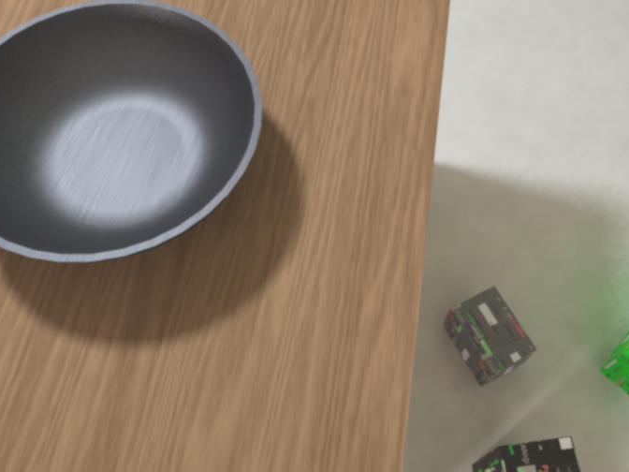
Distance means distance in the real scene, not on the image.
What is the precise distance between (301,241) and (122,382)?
0.09 m

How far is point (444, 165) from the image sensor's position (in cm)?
87.5

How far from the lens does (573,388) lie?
737 millimetres

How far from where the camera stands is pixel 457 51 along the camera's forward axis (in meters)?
0.96

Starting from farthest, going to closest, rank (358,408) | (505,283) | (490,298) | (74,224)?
(505,283)
(490,298)
(74,224)
(358,408)

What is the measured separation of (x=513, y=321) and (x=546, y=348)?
8.0 cm

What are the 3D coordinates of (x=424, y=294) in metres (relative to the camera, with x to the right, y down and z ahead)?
(0.135, 0.072, 0.793)

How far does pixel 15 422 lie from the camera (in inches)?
9.94

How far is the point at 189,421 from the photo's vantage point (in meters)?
0.25

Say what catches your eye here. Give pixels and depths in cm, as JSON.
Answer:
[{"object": "box", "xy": [488, 336], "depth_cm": 70.7}, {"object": "bowl", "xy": [98, 130], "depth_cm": 30.6}]

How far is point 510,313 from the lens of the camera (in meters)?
0.72

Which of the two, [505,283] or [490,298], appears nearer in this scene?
[490,298]

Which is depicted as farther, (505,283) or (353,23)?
(505,283)

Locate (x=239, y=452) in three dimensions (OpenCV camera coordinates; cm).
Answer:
(-2.8, 8.1, 24.5)

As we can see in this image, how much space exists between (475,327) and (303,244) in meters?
0.48

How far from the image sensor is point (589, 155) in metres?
0.88

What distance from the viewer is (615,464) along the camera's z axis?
0.70 meters

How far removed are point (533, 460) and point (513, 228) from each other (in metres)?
0.33
